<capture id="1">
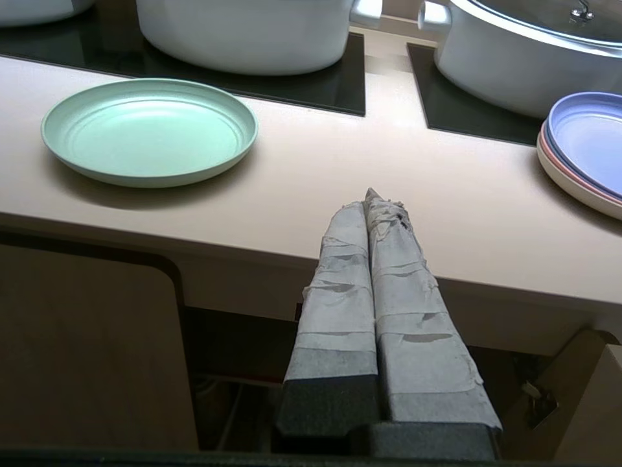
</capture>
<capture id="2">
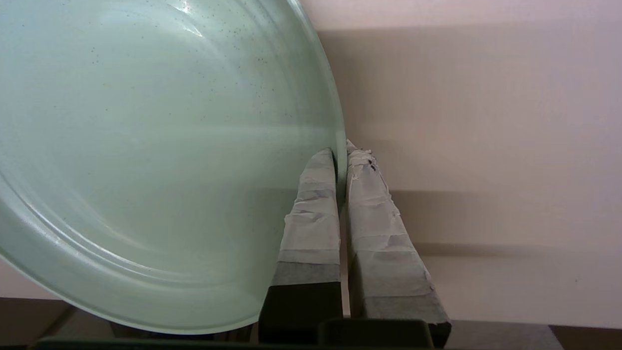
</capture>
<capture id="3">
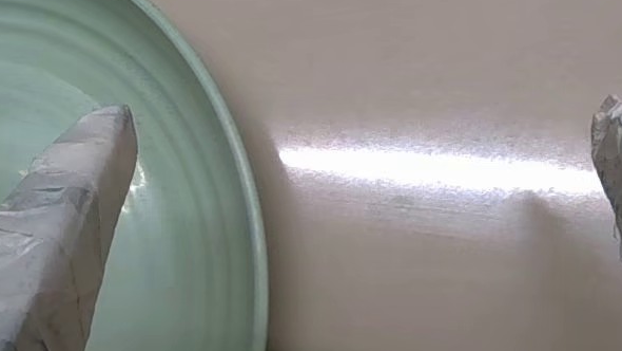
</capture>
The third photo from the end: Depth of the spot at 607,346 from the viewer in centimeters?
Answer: 35.3
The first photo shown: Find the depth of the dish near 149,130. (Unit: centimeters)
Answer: 44.0
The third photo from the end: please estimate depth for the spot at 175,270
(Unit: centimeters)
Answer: 36.7
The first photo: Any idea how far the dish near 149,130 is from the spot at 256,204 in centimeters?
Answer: 15.4
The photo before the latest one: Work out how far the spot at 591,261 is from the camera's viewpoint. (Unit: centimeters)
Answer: 15.9
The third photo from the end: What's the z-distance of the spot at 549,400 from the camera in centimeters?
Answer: 42.0
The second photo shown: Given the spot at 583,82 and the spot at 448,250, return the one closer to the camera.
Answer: spot at 583,82
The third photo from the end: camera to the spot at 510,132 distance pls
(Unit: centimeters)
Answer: 54.3
